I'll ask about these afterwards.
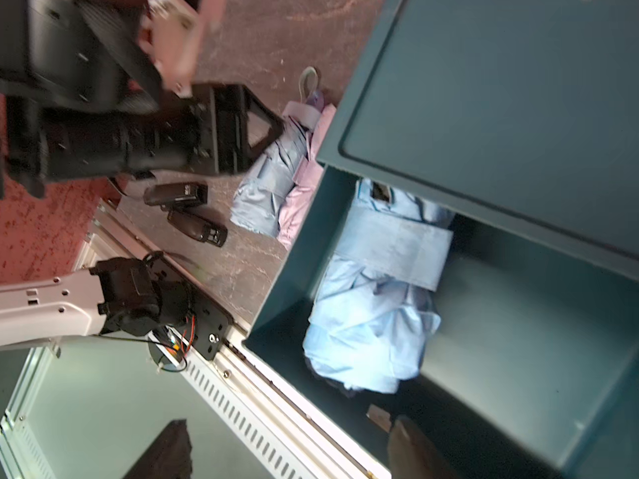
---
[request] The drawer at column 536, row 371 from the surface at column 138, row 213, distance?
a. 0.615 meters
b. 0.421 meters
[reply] a.
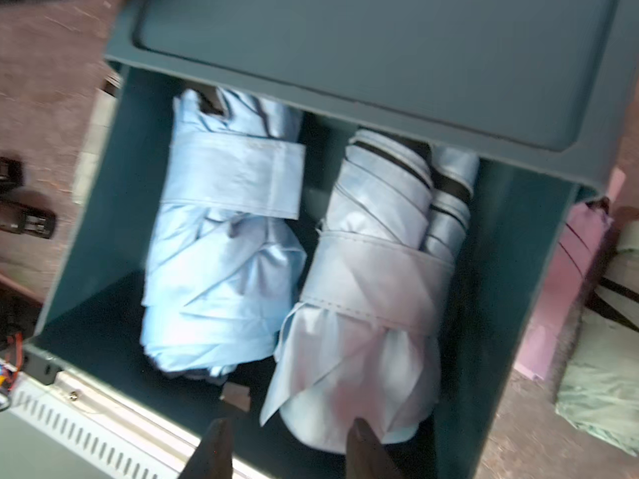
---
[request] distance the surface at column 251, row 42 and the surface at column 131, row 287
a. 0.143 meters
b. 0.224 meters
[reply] a.
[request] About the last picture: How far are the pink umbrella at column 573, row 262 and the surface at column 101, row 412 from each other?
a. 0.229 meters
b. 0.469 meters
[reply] b.
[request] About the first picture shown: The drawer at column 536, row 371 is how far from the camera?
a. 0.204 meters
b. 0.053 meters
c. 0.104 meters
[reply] a.
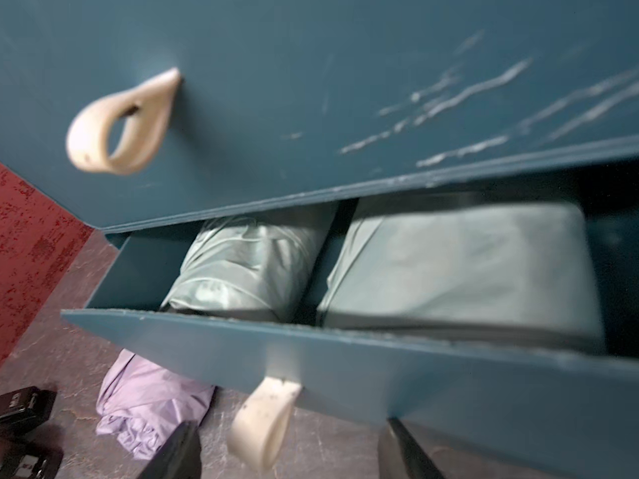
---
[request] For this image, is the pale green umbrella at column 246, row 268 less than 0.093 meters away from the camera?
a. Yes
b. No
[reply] b.
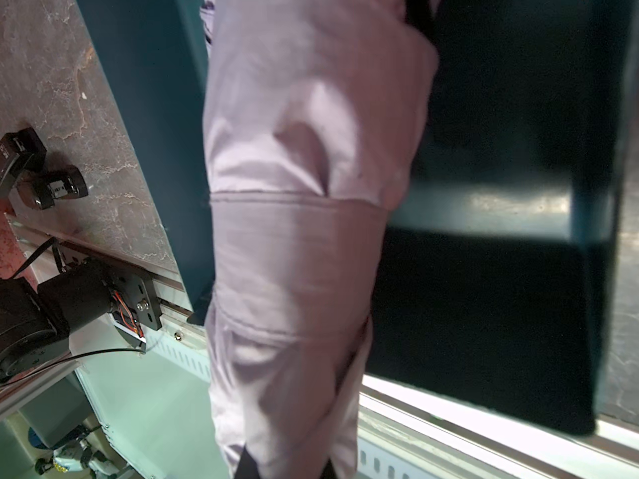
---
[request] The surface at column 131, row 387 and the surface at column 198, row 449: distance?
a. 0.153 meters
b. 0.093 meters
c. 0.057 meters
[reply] a.
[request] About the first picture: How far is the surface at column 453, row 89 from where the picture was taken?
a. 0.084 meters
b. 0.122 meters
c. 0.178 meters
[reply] c.
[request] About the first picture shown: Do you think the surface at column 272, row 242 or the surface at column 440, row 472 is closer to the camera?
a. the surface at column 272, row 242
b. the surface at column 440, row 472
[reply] b.
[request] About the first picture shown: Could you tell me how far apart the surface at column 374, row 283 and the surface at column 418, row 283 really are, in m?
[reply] 0.023 meters
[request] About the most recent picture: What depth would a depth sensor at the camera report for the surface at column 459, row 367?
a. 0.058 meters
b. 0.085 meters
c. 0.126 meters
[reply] c.
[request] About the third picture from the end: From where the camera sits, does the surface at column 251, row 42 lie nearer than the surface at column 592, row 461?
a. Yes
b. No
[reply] a.
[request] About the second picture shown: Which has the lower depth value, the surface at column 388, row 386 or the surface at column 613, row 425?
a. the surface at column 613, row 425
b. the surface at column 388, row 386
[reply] b.
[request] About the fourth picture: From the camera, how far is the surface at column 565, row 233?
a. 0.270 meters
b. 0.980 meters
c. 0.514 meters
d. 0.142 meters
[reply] d.
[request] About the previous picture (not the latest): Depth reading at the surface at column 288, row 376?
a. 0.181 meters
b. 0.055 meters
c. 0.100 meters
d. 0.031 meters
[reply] c.
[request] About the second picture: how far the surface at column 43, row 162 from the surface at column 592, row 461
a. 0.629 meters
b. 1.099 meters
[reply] a.
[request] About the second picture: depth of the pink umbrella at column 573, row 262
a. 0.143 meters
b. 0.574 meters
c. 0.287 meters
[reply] c.
